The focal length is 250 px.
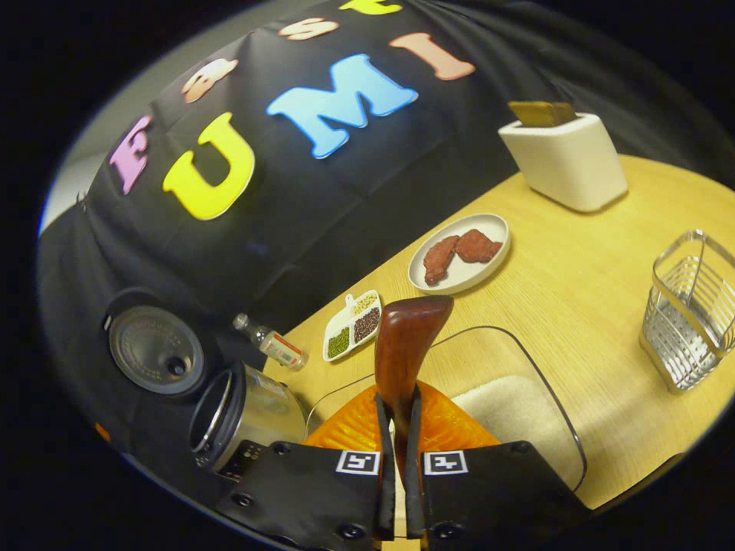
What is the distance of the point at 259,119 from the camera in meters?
0.53

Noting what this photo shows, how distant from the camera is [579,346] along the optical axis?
0.564 feet

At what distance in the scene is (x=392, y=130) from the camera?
1.874ft

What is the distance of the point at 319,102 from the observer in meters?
0.52

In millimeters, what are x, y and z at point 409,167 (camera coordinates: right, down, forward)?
(109, -340, 619)

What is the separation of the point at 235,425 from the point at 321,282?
0.56 meters

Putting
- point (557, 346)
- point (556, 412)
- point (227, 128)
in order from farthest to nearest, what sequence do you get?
1. point (227, 128)
2. point (557, 346)
3. point (556, 412)

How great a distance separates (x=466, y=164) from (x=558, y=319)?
596 millimetres

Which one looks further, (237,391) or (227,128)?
(227,128)

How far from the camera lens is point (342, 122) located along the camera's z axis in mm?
556

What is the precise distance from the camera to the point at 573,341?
7.19 inches

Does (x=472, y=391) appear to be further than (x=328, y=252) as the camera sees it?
No

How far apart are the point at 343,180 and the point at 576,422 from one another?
71.8cm

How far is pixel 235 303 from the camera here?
738 mm

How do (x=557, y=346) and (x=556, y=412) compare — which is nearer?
(x=556, y=412)

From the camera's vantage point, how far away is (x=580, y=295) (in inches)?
8.35

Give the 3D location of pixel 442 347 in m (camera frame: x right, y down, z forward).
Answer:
(0.102, 0.113, 0.314)

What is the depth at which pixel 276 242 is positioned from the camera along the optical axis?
678 millimetres

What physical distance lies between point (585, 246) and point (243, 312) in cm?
91.4

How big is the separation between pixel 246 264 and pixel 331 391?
0.51 m

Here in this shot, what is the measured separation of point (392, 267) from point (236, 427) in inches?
20.21

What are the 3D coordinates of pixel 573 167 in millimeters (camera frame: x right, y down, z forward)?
(277, -177, 220)

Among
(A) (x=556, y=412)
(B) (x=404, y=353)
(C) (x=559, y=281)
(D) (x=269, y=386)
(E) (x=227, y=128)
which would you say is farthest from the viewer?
(E) (x=227, y=128)
